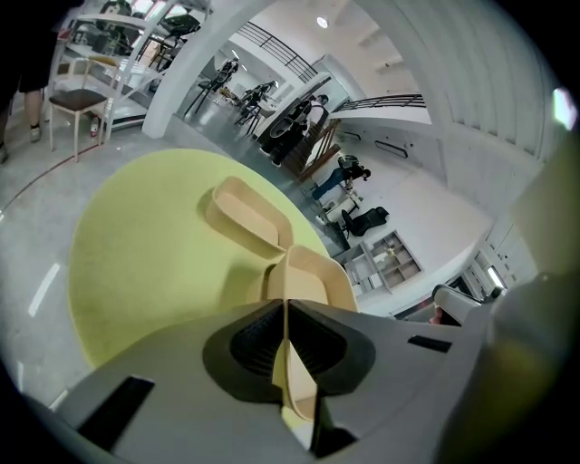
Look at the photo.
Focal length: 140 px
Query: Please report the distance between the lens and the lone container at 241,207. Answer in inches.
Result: 10.4 in.
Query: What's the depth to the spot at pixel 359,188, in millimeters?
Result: That's 3263 mm.
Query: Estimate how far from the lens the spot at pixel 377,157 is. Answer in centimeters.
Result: Looks like 319.8 cm.
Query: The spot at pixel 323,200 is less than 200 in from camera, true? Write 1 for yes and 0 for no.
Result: 1
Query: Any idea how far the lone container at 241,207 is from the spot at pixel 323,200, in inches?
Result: About 134.5 in, straight-line.
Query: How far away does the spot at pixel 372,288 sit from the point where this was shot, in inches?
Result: About 66.5 in.
